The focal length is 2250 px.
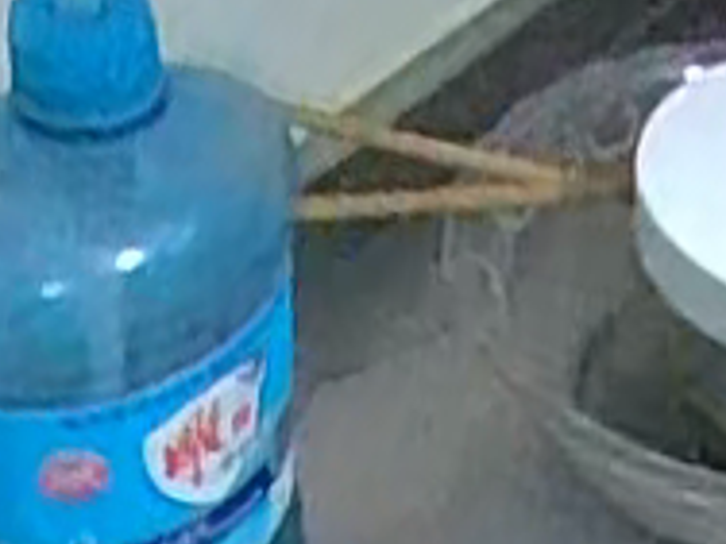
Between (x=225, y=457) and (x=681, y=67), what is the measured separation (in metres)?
0.251

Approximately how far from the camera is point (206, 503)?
613 mm

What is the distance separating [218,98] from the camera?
1.993 feet

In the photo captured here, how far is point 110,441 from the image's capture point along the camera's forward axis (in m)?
0.582

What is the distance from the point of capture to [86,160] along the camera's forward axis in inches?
22.20

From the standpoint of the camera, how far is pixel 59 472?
58.3cm

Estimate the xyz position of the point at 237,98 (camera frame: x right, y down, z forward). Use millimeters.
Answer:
(-34, -47, 619)

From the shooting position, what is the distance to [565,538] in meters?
0.692

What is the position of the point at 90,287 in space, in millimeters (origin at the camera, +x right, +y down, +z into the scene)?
(-67, 4, 575)

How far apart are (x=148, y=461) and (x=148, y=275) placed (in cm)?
5.0

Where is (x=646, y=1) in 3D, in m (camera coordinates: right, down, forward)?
(0.122, -0.116, 0.959)

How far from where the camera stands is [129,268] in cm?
57.6

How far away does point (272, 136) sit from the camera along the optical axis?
2.095 ft

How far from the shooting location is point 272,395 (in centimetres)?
62.7
